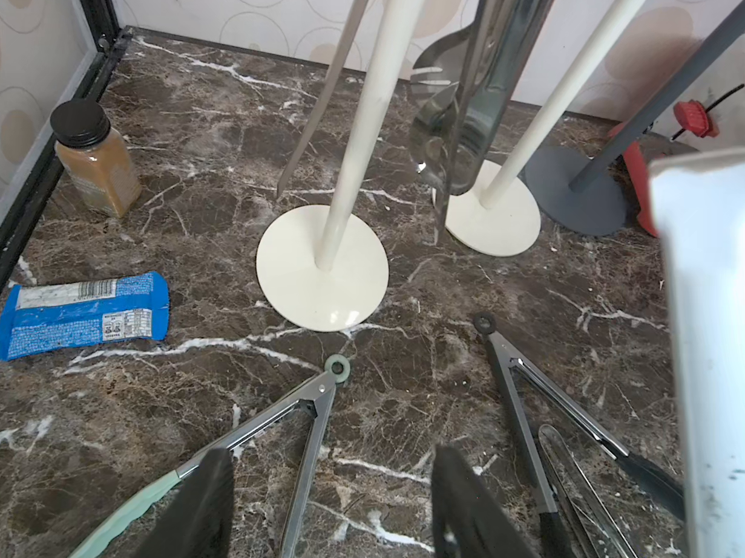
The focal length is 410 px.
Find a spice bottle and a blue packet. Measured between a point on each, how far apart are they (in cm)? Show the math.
Spice bottle: at (91, 145), depth: about 34.3 cm
Blue packet: at (95, 311), depth: about 35.4 cm
Difference in the image plane: about 13.3 cm
Depth difference = 35.4 - 34.3 = 1.1 cm
Straight-line distance = sqrt(difference in the image plane^2 + depth difference^2) = sqrt(13.3^2 + 1.1^2) = 13.3 cm
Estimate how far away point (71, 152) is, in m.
0.343
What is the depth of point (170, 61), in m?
0.546
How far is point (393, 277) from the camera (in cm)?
43.5
